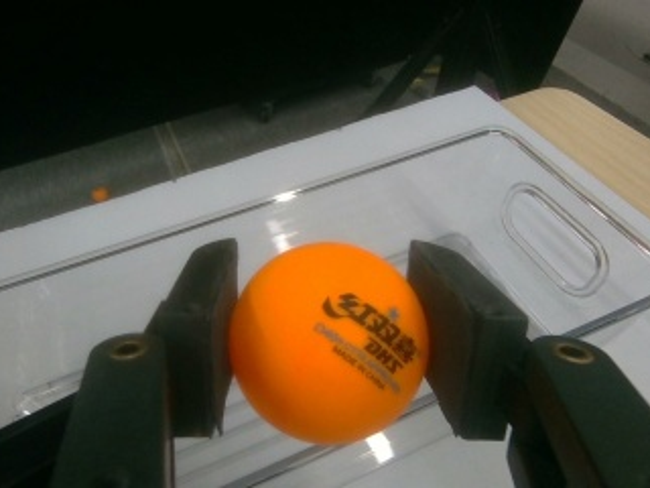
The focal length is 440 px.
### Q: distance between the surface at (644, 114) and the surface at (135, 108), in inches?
Around 62.3 inches

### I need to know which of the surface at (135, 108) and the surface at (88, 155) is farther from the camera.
The surface at (88, 155)

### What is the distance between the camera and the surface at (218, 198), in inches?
Around 11.1 inches

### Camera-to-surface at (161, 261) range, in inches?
Around 7.0 inches

